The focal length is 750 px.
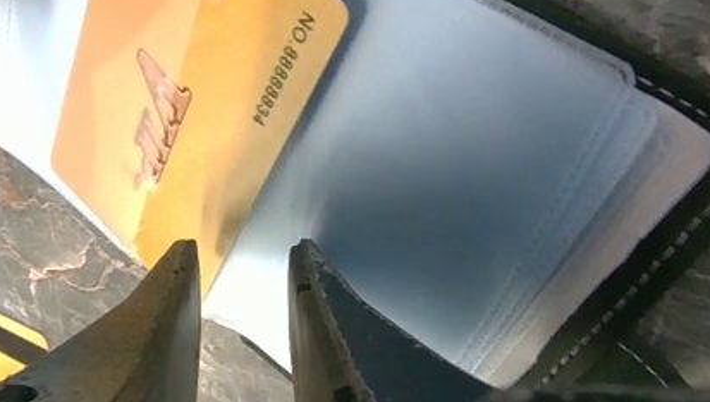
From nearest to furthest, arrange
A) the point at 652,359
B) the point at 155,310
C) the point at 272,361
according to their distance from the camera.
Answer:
1. the point at 155,310
2. the point at 652,359
3. the point at 272,361

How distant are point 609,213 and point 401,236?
3.5 centimetres

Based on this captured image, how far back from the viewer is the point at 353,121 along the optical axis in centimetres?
12.9

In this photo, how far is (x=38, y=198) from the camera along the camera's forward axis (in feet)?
0.662

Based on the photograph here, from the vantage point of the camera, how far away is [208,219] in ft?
0.511

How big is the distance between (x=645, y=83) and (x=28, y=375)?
3.57 inches

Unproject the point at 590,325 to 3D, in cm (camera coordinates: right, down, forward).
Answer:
(3.7, 2.0, 12.6)

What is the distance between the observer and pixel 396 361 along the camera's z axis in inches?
3.46

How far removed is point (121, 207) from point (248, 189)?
0.039m

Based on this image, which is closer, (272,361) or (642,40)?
(642,40)

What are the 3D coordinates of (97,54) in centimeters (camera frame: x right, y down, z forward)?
(-5.5, -3.2, 15.2)

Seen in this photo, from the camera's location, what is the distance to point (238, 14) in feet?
0.426

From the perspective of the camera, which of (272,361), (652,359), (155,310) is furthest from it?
(272,361)

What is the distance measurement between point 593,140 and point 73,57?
0.109 meters

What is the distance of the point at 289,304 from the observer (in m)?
0.140

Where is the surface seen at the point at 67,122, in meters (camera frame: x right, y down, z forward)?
(-0.068, -0.018, 0.167)

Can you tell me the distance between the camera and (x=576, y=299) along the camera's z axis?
4.87 inches

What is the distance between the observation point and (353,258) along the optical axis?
0.142 meters

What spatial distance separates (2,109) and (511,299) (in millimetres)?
131

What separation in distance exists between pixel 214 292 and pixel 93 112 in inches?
1.93

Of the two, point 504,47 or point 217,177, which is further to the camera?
point 217,177

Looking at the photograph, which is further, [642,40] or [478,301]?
[478,301]

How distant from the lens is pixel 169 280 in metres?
0.115
